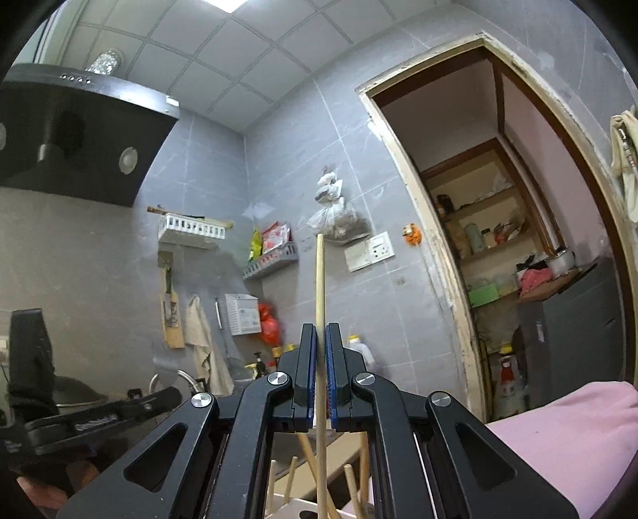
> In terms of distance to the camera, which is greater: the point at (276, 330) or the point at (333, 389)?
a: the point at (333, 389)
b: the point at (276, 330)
b: the point at (276, 330)
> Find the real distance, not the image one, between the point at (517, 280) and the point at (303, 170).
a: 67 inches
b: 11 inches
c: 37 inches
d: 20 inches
a: 67 inches
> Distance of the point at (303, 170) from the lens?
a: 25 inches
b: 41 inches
b: 41 inches
